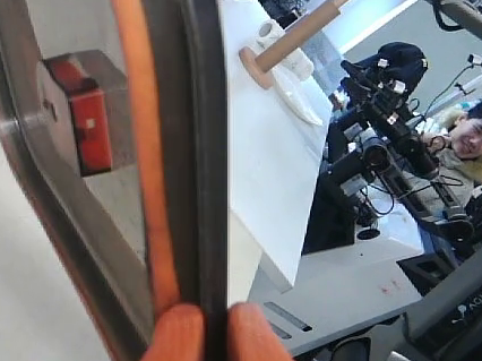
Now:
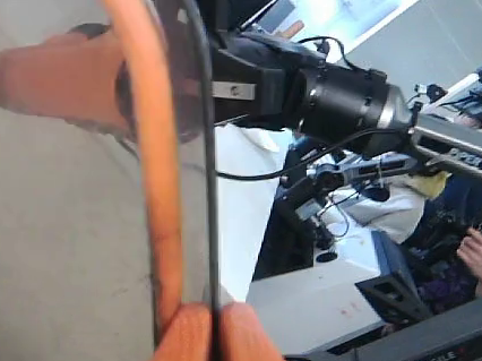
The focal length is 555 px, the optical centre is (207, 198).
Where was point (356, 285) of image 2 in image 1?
[398, 263]
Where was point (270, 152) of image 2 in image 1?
[313, 124]
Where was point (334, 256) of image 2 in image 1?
[376, 233]
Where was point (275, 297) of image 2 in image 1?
[315, 272]
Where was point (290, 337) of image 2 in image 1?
[328, 313]
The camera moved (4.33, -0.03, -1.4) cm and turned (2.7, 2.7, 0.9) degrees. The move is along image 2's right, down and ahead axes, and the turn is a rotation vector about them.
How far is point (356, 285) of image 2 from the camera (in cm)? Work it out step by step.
In image 1: (398, 263)
Lens distortion: small
With the camera's turn undone = (398, 263) rotated by (-2.7, -2.7, -0.9) degrees = (372, 286)
Disparity in x = 372 - 356 = 16 px
Pixels from centre = 372 - 207 = 165 px
Depth = (focal length * move right - pixels from centre * move ahead) / disparity = (555 * 4.33 - 165 * (-1.4)) / 16 = (2403.15 - (-231)) / 16 = 2634.15 / 16 = 164.6 cm
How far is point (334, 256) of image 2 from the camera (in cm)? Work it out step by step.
In image 1: (376, 233)
Lens distortion: small
With the camera's turn undone = (376, 233) rotated by (-2.7, -2.7, -0.9) degrees = (349, 256)
Disparity in x = 349 - 334 = 15 px
Pixels from centre = 349 - 207 = 142 px
Depth = (focal length * move right - pixels from centre * move ahead) / disparity = (555 * 4.33 - 142 * (-1.4)) / 15 = (2403.15 - (-198.8)) / 15 = 2601.95 / 15 = 173.5 cm
